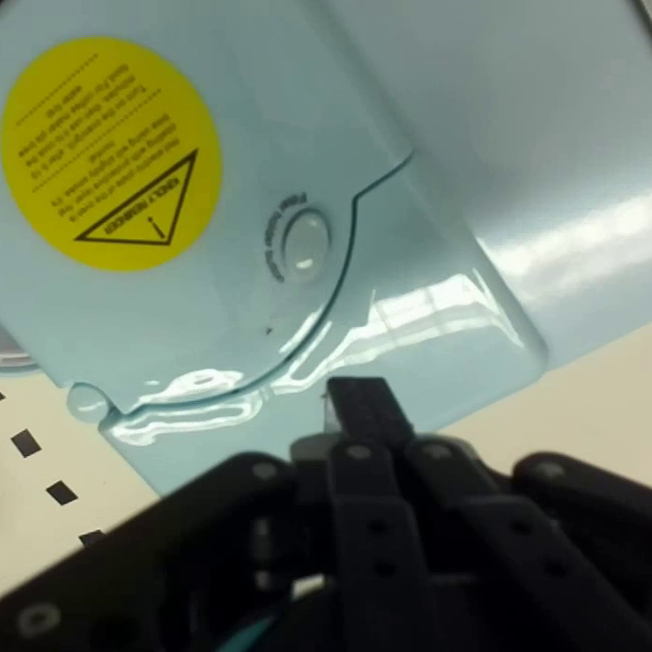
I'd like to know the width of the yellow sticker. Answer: Approx. 6 cm
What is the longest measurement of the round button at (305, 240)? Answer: Approx. 2 cm
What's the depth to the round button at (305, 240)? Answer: Approx. 19 cm
